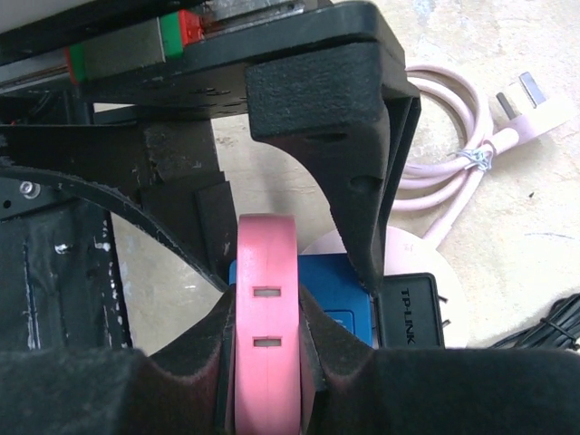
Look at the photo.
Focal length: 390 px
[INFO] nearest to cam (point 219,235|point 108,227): point 219,235
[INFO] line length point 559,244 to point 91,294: 11.8 inches
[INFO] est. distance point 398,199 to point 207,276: 5.6 inches
